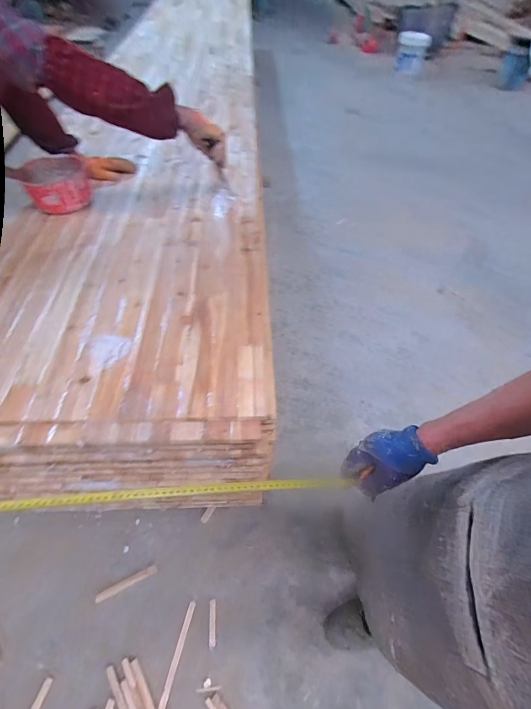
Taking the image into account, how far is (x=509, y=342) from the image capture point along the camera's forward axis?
5.740ft

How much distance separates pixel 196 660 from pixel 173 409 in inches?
32.79

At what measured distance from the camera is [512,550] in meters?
0.293

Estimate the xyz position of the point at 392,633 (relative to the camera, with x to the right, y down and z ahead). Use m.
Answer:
(0.234, 0.515, 0.620)

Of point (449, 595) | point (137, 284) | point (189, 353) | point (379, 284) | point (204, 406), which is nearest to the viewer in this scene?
point (449, 595)

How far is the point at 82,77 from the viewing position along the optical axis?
70.1 centimetres

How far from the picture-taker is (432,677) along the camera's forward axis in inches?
18.99

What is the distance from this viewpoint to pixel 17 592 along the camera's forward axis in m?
1.030

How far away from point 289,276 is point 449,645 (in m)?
1.780

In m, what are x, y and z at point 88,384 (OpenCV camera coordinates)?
(-0.352, 0.060, 0.667)

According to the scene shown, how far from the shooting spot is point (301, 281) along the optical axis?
199.6cm

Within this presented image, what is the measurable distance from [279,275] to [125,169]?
0.983 meters

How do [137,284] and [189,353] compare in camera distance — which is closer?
[189,353]

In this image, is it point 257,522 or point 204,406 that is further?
point 257,522

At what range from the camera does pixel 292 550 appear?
43.73 inches

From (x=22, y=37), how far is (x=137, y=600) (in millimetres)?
1419

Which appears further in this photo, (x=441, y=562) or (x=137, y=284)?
(x=137, y=284)

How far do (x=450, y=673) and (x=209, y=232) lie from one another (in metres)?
0.997

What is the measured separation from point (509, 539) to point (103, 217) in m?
1.206

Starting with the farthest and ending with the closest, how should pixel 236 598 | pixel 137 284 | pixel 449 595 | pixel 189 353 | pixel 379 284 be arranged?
pixel 379 284, pixel 236 598, pixel 137 284, pixel 189 353, pixel 449 595

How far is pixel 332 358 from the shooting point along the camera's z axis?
5.262ft

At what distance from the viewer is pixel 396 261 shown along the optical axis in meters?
2.112

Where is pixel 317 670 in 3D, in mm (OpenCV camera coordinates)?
(144, 879, 933)
